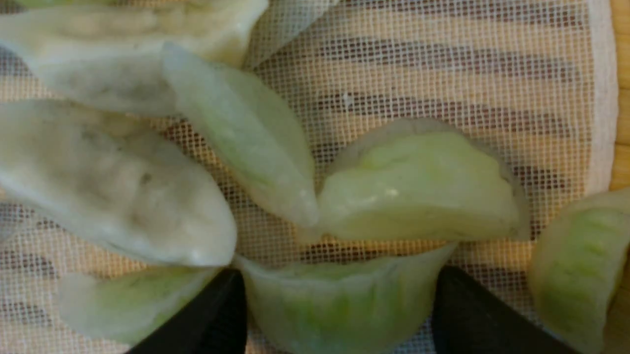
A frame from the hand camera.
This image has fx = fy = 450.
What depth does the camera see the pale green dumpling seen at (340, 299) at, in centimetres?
10.0 centimetres

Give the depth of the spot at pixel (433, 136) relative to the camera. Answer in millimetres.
101 millimetres

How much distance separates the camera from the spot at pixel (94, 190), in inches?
3.9 inches

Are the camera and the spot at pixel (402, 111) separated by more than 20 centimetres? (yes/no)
No

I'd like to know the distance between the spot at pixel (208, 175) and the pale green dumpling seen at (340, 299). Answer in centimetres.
4.3 centimetres

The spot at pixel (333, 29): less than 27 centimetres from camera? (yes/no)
Yes

